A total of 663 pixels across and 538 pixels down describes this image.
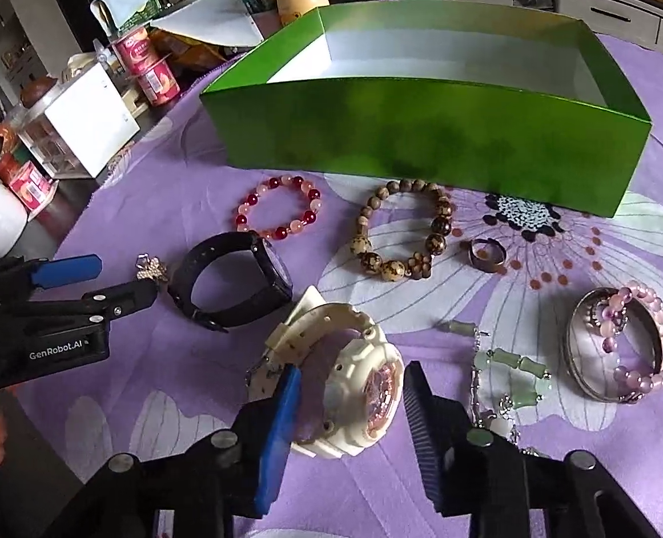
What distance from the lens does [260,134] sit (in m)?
0.226

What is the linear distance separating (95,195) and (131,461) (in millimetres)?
364

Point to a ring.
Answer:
(485, 254)

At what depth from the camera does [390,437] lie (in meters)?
0.136

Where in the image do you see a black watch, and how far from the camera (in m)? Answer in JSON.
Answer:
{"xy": [235, 283], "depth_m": 0.202}

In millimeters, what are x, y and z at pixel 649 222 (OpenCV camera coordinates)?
(204, -33, 156)

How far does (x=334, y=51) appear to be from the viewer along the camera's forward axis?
1.140 ft

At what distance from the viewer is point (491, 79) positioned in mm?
273

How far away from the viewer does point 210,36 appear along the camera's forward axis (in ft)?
1.231

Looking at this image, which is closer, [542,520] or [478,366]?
[542,520]

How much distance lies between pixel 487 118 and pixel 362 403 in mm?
147

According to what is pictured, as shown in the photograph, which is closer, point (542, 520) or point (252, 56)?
point (542, 520)

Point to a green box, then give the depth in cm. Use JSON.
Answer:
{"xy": [431, 135], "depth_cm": 17.9}

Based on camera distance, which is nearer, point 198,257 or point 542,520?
point 542,520

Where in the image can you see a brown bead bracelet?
(404, 237)

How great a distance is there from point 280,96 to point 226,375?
16.1 cm

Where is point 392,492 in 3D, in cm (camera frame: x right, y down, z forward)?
(2.3, 9.0, 12.0)

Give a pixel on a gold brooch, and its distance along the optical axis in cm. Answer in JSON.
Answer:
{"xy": [150, 268], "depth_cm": 21.3}

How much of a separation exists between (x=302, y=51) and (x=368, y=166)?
0.188m

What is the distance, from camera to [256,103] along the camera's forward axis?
203 millimetres

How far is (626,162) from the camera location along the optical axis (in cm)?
13.1

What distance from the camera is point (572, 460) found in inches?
2.29

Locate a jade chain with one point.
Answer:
(509, 375)
